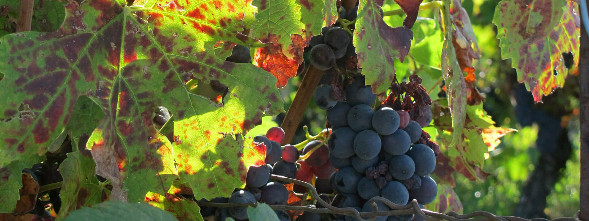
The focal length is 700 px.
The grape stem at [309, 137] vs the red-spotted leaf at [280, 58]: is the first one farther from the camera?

yes

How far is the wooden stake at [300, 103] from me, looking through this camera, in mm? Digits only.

400

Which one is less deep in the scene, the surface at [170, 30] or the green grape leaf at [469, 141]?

surface at [170, 30]

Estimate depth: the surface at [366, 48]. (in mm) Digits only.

338

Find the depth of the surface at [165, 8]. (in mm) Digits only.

321

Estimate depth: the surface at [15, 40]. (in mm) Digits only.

295

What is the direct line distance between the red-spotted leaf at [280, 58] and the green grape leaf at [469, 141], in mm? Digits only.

159

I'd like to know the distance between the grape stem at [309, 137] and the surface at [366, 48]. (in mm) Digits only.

97

